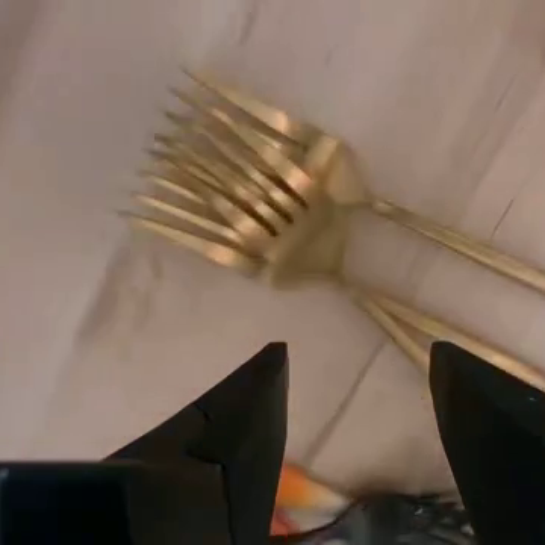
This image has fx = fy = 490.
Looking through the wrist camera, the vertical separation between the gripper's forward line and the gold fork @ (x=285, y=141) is four centimetres up.
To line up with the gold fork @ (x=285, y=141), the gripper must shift left.
